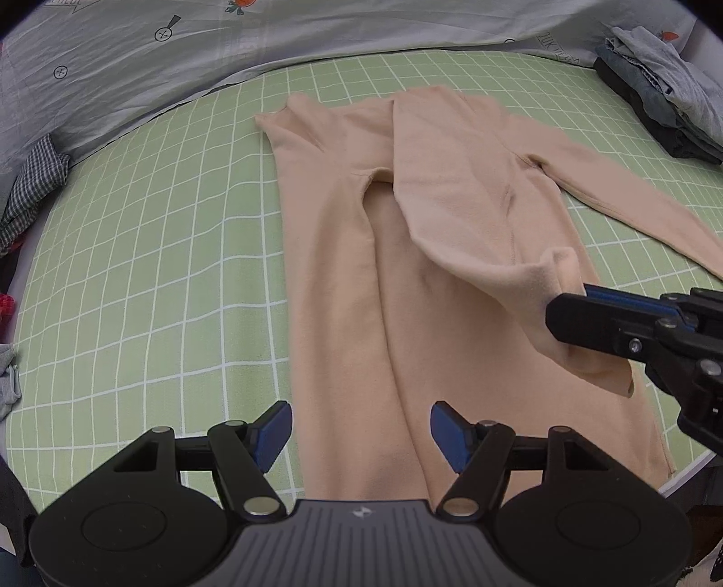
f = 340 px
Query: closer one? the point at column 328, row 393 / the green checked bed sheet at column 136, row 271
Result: It's the point at column 328, row 393.
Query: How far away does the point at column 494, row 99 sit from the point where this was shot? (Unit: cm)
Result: The point at column 494, row 99 sits about 33.1 centimetres away.
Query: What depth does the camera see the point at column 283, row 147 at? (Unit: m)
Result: Approximately 0.306 metres.
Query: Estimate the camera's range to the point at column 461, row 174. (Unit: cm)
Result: 27.6 centimetres from the camera.
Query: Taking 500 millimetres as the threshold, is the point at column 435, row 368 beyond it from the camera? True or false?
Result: False.
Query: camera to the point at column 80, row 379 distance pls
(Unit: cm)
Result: It's roughly 24.2 centimetres from the lens.
